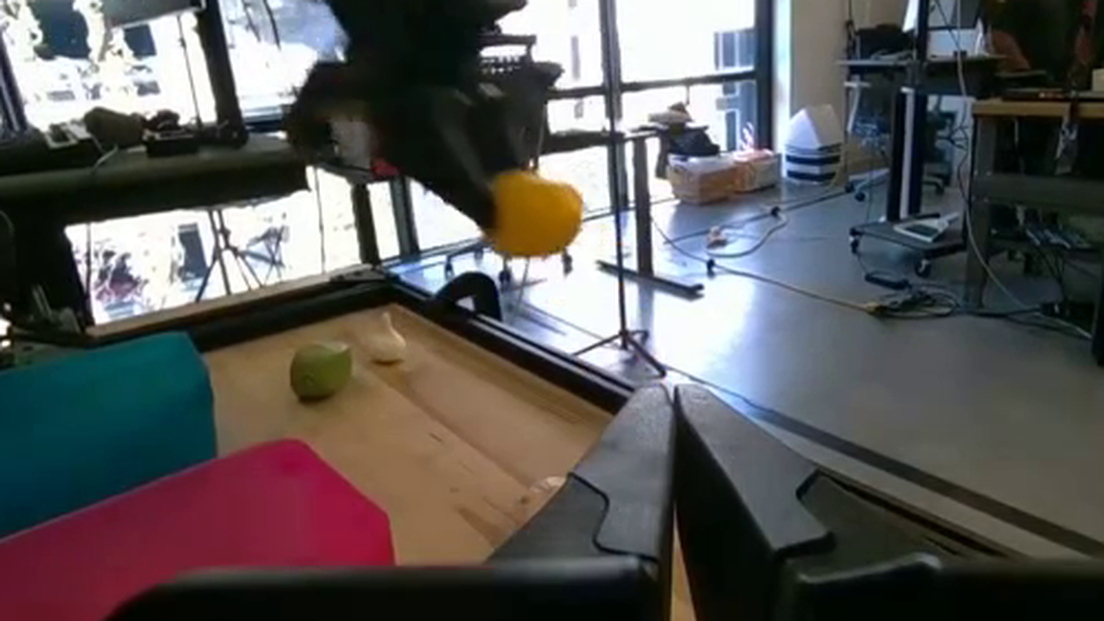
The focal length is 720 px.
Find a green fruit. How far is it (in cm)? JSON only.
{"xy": [322, 367], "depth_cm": 56.3}
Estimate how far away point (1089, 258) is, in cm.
271.8
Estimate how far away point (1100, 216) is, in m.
2.39
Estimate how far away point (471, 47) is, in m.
0.41
